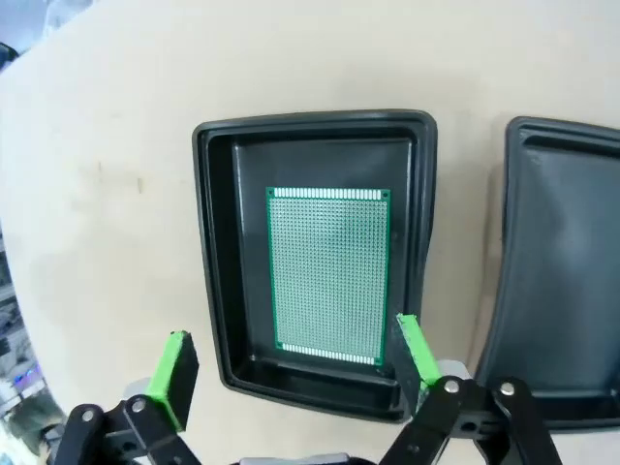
- Farther one, the spot at pixel 302,393 or the spot at pixel 494,278?
- Looks like the spot at pixel 302,393.
- Based on this photo, what's the distance between the spot at pixel 10,268 and the spot at pixel 427,296?
- 0.582 meters
- How far is the spot at pixel 136,304 to the spot at pixel 508,420?
- Around 0.310 meters.
- Where along the depth axis is the spot at pixel 136,304, counting from the camera?
- I'd say 0.297 meters.
- Find the distance between the spot at pixel 302,393 and the spot at pixel 494,278.
- Around 0.147 meters, point to point.
- The spot at pixel 10,268 is how far from the camera?
- Its depth is about 0.404 meters.
- Need the camera-distance difference: the spot at pixel 427,296 minus the spot at pixel 508,420.
- Looks like 0.128 meters.
